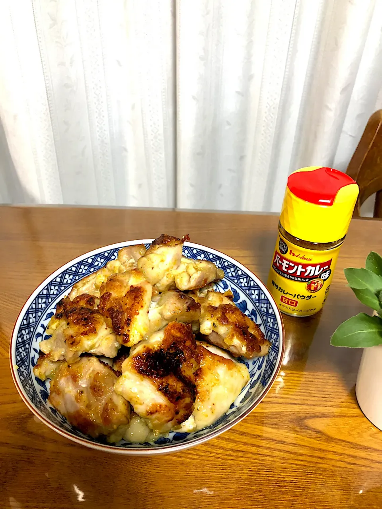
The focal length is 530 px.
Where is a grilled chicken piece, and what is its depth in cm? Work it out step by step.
Location: (162, 376)
Edge pixels: (152, 428), (173, 321)
Apparent size = sqrt((173 - 152)^2 + (428 - 321)^2) = 109 px
Real size: about 7.1 cm
Distance = focal length * real size / apparent size = 530 * 7.1 / 109 = 34.5 cm
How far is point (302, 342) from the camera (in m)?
0.454
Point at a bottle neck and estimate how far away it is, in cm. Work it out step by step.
Location: (308, 243)
Edge pixels: (278, 230), (338, 247)
Apparent size = sqrt((338 - 278)^2 + (247 - 230)^2) = 62 px
Real size: about 4.7 cm
Distance = focal length * real size / apparent size = 530 * 4.7 / 62 = 40.2 cm
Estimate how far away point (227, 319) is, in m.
0.394
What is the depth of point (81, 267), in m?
0.460
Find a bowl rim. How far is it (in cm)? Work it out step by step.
Location: (154, 448)
Edge pixels: (11, 367), (284, 346)
Apparent size = sqrt((284 - 11)^2 + (367 - 346)^2) = 274 px
Real size: about 18.2 cm
Distance = focal length * real size / apparent size = 530 * 18.2 / 274 = 35.2 cm
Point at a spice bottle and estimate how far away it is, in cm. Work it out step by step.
Location: (310, 237)
Edge pixels: (291, 314), (328, 168)
Apparent size = sqrt((328 - 291)^2 + (314 - 168)^2) = 151 px
Real size: about 11.5 cm
Distance = focal length * real size / apparent size = 530 * 11.5 / 151 = 40.4 cm
